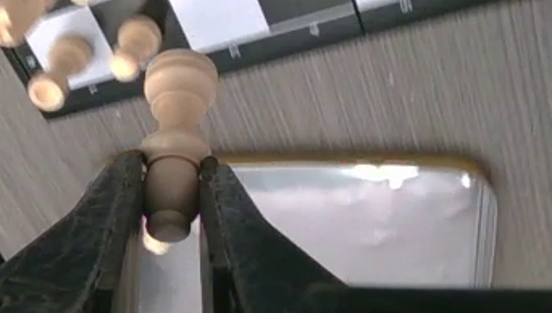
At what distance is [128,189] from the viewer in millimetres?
118

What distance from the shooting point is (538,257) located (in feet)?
1.11

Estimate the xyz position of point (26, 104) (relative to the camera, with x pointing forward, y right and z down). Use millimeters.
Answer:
(312, -116, -24)

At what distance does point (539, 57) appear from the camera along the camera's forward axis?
275mm

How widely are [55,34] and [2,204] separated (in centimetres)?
12.7

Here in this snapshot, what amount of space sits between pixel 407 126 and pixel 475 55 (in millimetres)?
41

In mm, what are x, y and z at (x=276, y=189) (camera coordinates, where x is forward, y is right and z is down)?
(326, -1, 15)

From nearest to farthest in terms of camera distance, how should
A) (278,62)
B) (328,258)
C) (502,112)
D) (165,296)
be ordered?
(278,62) → (502,112) → (328,258) → (165,296)

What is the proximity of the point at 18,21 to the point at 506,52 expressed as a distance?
0.18m

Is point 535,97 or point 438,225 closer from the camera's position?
point 535,97

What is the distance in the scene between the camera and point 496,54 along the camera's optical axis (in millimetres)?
276

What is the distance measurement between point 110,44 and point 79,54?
13mm

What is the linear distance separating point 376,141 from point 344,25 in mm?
68

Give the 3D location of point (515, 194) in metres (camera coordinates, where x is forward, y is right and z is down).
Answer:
(0.317, 0.101, 0.015)

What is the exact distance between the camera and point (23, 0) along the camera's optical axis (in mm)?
232

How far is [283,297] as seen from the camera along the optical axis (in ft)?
0.25

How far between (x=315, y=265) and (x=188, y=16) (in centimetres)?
18.6

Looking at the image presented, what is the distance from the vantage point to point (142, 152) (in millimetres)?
142

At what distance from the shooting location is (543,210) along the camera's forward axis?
0.32 m

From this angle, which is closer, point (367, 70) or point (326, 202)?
point (367, 70)

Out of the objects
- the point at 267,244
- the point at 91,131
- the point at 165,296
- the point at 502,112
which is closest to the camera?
the point at 267,244

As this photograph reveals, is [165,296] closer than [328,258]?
No

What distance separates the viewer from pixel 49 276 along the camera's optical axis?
80 millimetres
